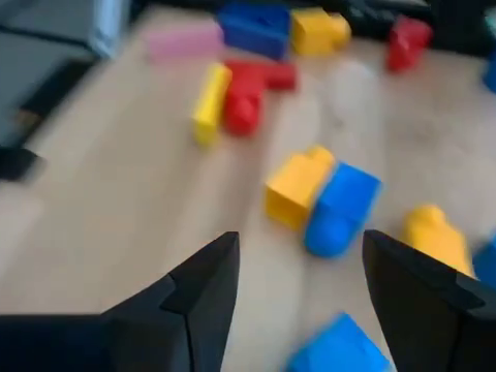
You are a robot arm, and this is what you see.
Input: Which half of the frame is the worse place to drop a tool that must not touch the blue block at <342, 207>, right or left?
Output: right
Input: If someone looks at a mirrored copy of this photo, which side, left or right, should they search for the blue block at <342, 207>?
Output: left
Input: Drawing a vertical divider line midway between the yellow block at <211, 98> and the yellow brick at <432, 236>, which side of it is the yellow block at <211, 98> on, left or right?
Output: left
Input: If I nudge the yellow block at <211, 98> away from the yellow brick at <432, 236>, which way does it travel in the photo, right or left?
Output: left
